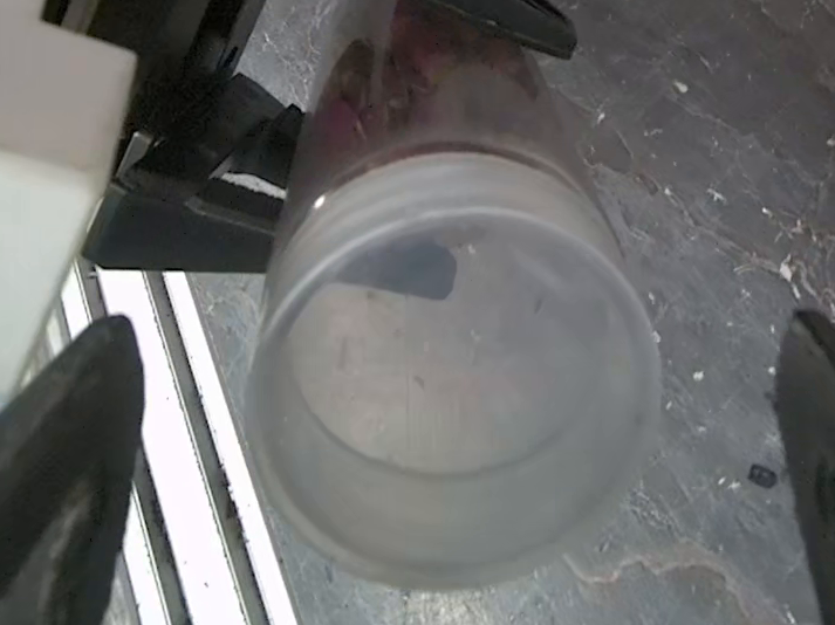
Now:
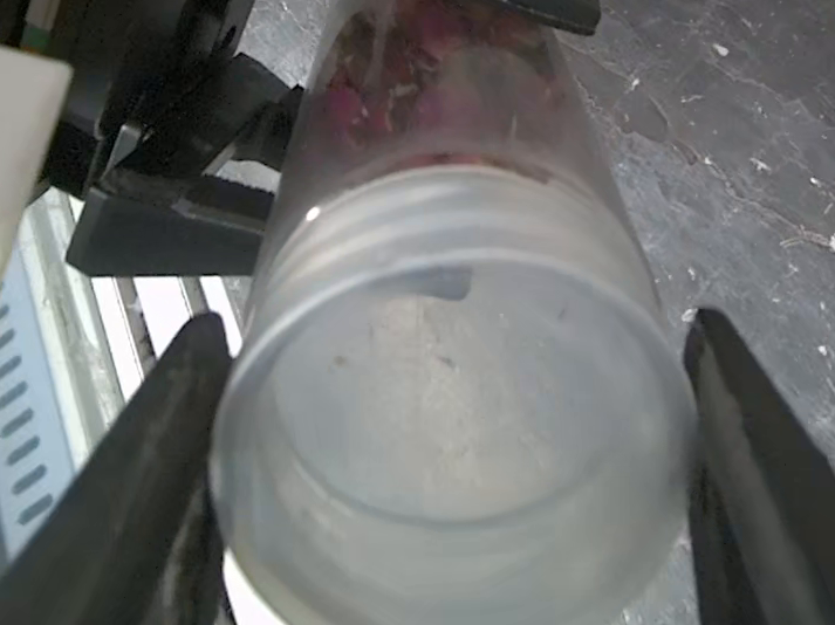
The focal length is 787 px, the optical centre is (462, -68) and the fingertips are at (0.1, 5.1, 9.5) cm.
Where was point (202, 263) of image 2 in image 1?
[209, 258]
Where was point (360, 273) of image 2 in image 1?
[384, 223]
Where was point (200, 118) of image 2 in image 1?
[206, 128]
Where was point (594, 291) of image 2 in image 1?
[586, 259]
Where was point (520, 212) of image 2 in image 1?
[516, 187]
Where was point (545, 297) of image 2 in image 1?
[538, 265]
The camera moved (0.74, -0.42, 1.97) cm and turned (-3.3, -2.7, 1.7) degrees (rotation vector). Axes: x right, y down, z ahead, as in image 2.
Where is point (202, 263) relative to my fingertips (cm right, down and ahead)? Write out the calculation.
In image 1: (209, 258)
Lens distortion: small
With the camera's turn undone = (209, 258) rotated by (3.3, 2.7, -1.7) degrees = (263, 209)
Disparity in x = 263 - 202 = 61 px
Pixels from centre = 263 - 462 = -199 px
Depth = (focal length × move right - pixels from centre × move ahead) / disparity = (787 × 0.74 - (-199) × 1.97) / 61 = (582.38 - (-392.03)) / 61 = 974.41 / 61 = 16.0 cm
Right of the camera ≈ -5.3 cm
Down from the camera ≈ 6.3 cm
Offset = (right, down, depth) - fingertips = (-5.3, 6.3, 16.0) - (0.1, 5.1, 9.5) = (-5.4, 1.2, 6.5) cm
Between the fingers? no
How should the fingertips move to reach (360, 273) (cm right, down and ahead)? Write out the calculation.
In image 1: (384, 223)
Lens distortion: small
With the camera's turn undone = (384, 223) rotated by (3.3, 2.7, -1.7) degrees = (430, 173)
Disparity in y = 173 - 273 = -100 px
Pixels from centre = 173 - (-68) = 241 px
Depth = (focal length × move down - pixels from centre × move ahead) / disparity = (787 × (-0.42) - 241 × 1.97) / (-100) = (-330.54 - 474.77) / (-100) = -805.31 / (-100) = 8.1 cm
Right of the camera ≈ -1.0 cm
Down from the camera ≈ 3.3 cm
Offset = (right, down, depth) - fingertips = (-1.0, 3.3, 8.1) - (0.1, 5.1, 9.5) = (-1.1, -1.8, -1.4) cm
Between the fingers? no
